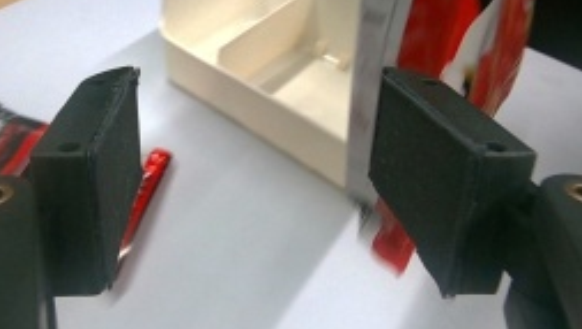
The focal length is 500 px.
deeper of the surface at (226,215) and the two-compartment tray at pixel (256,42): the two-compartment tray at pixel (256,42)
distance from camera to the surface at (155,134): 368 millimetres
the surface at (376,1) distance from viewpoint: 141 millimetres
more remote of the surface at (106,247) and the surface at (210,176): the surface at (210,176)
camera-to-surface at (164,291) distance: 289 millimetres
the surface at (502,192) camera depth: 84 millimetres
